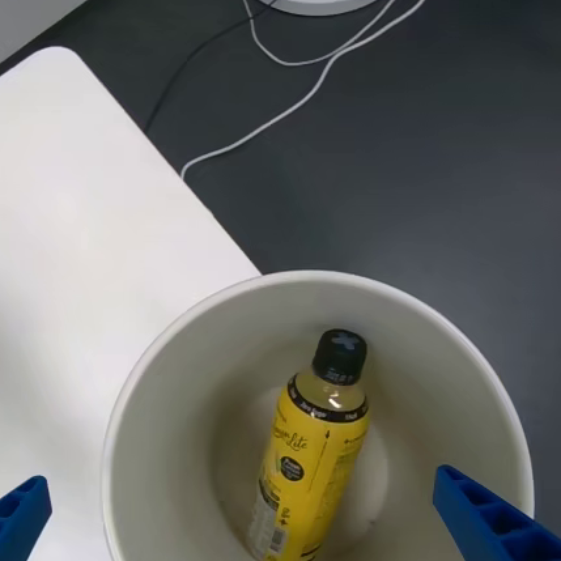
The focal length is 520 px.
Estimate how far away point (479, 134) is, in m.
1.326
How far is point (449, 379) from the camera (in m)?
0.283
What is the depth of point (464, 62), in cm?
138.1
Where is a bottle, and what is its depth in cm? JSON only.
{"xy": [318, 428], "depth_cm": 32.1}
